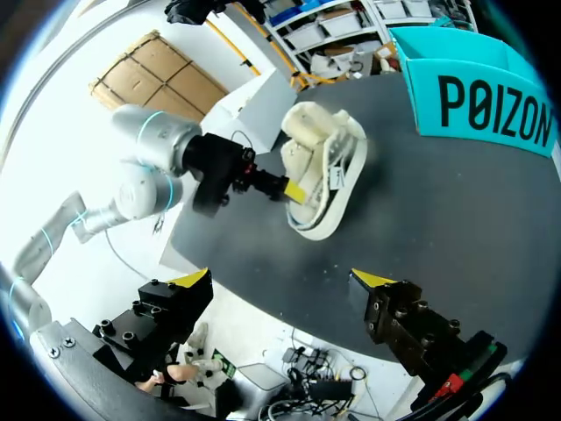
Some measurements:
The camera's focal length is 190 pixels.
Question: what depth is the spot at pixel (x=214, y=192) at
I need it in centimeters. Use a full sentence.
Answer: The spot at pixel (x=214, y=192) lies at roughly 23.0 centimeters from the camera.

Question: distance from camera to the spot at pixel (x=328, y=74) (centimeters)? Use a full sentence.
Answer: In camera coordinates, the spot at pixel (x=328, y=74) has a depth of 194.0 centimeters.

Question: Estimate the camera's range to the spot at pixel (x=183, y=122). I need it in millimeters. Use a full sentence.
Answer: The distance between the lens and the spot at pixel (x=183, y=122) is 230 millimeters.

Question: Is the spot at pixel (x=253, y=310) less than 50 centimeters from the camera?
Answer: no

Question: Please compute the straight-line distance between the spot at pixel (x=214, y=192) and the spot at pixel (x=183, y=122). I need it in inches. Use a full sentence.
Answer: The spot at pixel (x=214, y=192) and the spot at pixel (x=183, y=122) are 4.9 inches apart.

